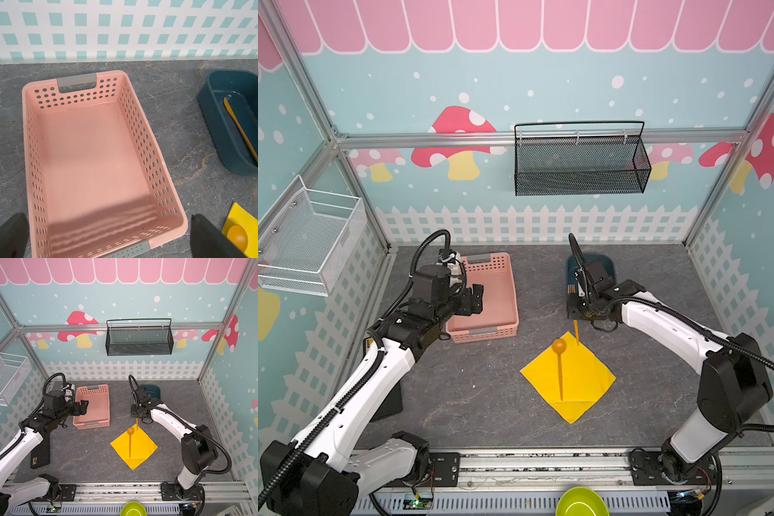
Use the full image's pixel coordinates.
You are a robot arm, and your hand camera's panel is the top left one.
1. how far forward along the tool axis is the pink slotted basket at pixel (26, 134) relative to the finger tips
18.9cm
